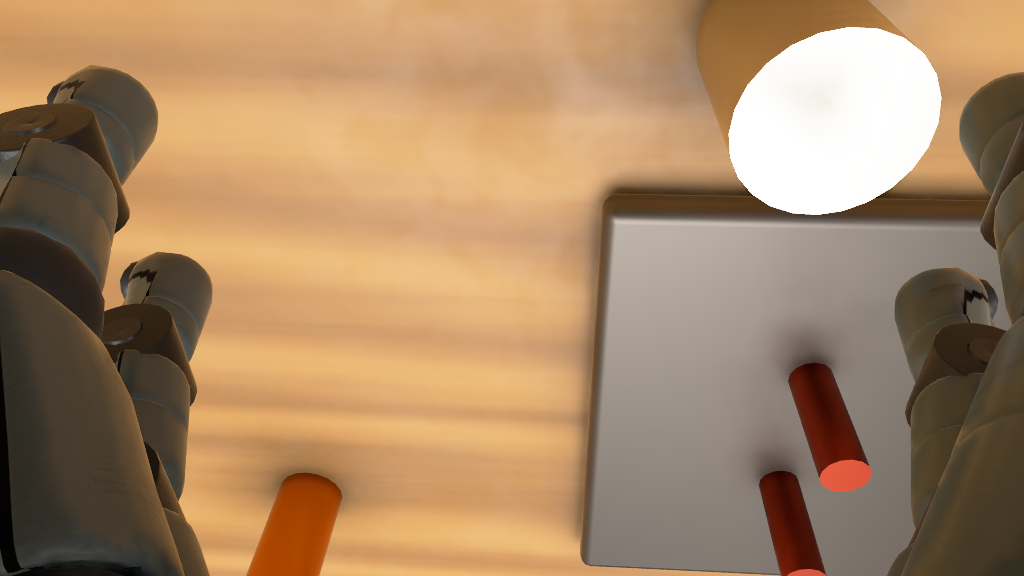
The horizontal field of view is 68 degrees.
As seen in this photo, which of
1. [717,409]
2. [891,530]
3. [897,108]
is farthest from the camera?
[891,530]

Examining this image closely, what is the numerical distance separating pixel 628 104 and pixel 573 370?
0.375 ft

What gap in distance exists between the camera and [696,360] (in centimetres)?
27.6

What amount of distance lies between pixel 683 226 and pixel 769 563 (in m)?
0.19

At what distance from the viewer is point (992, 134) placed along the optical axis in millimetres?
109

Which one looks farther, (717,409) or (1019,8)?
(717,409)

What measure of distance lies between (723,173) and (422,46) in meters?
0.10

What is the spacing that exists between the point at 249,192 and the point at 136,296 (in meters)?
0.13

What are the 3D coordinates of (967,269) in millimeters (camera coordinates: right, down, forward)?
(148, -6, 245)

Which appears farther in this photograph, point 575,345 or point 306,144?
point 575,345

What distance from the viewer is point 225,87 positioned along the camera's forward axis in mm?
240

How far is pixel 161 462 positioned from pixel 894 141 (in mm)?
163

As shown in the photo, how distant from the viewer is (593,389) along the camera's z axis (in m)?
0.29

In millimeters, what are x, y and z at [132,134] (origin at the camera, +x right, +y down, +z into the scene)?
(-59, -24, 118)

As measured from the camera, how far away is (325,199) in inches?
10.34

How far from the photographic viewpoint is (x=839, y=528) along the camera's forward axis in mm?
329

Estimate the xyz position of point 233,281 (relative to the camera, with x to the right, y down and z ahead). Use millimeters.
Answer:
(-106, -2, 287)

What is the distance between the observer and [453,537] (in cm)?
37.7

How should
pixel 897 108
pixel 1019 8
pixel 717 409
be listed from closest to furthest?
pixel 897 108, pixel 1019 8, pixel 717 409

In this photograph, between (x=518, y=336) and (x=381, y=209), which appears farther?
(x=518, y=336)

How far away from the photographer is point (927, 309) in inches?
5.16

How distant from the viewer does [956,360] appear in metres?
0.12

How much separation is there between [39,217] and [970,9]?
232mm
